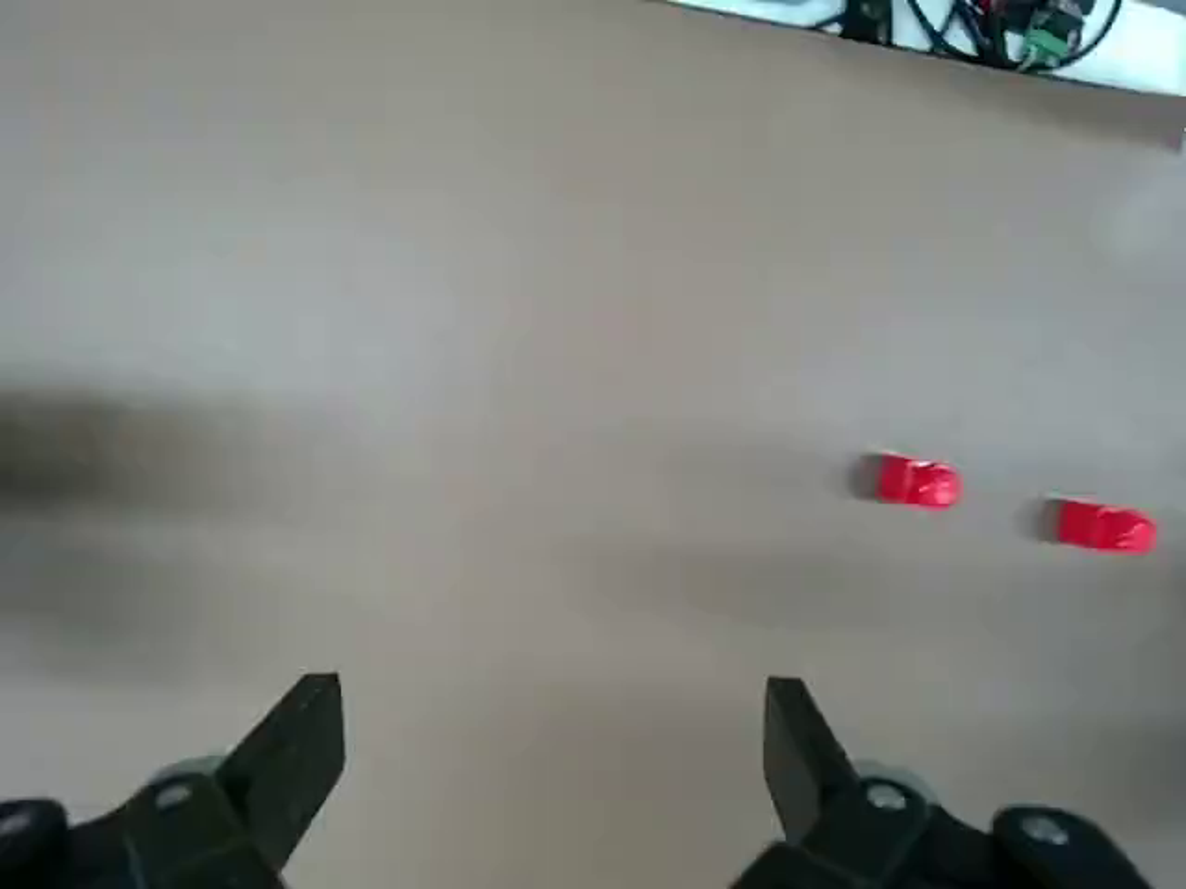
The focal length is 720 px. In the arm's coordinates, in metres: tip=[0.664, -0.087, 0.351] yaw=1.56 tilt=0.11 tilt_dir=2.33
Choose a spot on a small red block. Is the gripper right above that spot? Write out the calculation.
Small red block: at (916, 482)
Where the gripper would land: (554, 501)
Error right in the picture ≈ 0.250 m
Error up in the picture ≈ 0.013 m
Picture right, in the arm's axes = (cos(yaw), sin(yaw)) = (cos(1.56), sin(1.56)) = (0.011, 1.000)
Picture up, in the arm's axes = (-sin(yaw), cos(yaw)) = (-1.000, 0.011)
Move = error right * picture right + error up * picture up = 0.250 * (0.011, 1.000) + 0.013 * (-1.000, 0.011) = (-0.010, 0.250) m
Target = tip + move = (0.664, -0.087) + (-0.010, 0.250) = (0.654, 0.163) m
Length of the move = sqrt((-0.010)^2 + 0.250^2) = 0.250 m
Lined up (within 0.02 m)? 0.250 >= 0.02, so no
